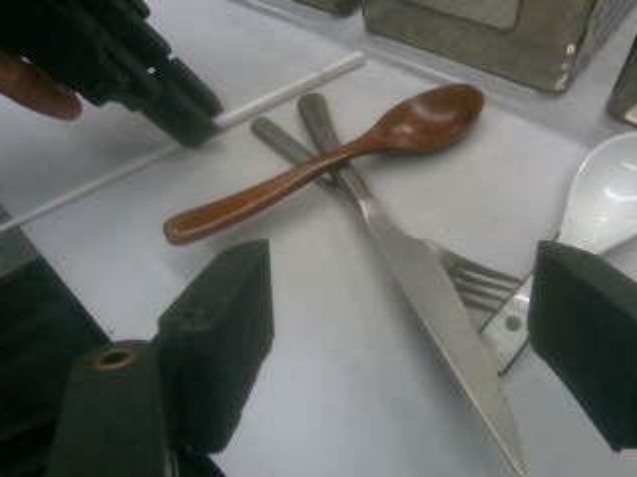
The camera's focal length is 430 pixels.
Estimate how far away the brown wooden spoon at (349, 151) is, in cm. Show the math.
Actual span ≈ 17.5 cm
Edge pixels: (166, 220), (483, 101)
Apparent span = √((483 − 166)² + (220 − 101)²) = 339 px
Depth = focal length × actual span / apparent span = 430 × 17.5 / 339 = 22.2 cm
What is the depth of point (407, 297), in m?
0.20
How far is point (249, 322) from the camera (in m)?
0.09
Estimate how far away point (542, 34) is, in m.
0.23
